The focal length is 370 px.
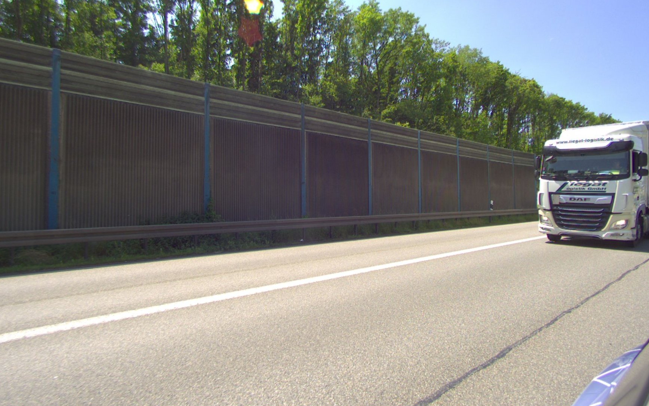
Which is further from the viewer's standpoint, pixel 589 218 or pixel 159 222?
pixel 589 218

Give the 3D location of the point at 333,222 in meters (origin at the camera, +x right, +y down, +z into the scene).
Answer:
(0.31, 0.66, 13.47)

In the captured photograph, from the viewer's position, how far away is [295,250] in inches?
403

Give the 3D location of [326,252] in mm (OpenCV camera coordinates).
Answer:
(59, 1261, 9945)

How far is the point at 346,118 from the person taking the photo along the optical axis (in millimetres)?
16055

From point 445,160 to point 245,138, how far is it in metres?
12.9

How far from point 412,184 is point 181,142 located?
12.0 metres

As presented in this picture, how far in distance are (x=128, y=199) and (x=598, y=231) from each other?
13922mm

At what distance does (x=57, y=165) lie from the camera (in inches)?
351

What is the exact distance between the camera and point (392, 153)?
1811 cm

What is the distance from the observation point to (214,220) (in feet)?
37.6

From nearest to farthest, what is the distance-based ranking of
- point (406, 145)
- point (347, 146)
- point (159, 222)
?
point (159, 222) → point (347, 146) → point (406, 145)

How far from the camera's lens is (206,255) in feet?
30.2

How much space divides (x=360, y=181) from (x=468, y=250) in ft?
22.5

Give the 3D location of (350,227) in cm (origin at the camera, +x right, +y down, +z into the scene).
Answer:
(104, 93, 1476)

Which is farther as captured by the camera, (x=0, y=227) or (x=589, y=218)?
(x=589, y=218)

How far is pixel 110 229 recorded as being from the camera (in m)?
8.44

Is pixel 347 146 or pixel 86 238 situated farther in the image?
pixel 347 146

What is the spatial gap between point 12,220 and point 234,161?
604 cm

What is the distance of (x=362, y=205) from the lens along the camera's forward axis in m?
16.5

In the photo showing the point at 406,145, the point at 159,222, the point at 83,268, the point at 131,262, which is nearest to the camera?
the point at 83,268

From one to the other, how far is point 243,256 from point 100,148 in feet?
15.6

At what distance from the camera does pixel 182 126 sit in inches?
435
